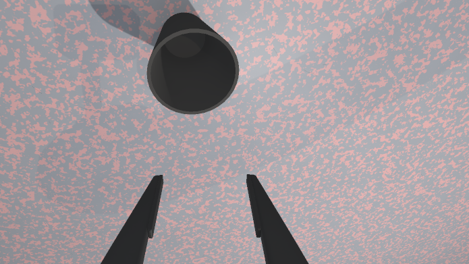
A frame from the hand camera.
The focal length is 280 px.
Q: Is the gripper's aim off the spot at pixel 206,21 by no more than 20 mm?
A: no
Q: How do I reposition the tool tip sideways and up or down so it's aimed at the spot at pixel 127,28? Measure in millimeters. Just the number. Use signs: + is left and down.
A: (+86, -27)
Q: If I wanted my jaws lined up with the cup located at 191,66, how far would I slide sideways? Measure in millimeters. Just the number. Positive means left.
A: +15
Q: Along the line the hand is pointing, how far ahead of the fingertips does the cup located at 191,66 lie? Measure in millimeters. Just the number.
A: 197
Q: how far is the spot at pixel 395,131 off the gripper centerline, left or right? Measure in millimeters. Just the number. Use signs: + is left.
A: -305
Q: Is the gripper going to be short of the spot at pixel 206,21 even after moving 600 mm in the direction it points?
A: no
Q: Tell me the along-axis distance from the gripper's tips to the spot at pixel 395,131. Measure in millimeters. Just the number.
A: 279
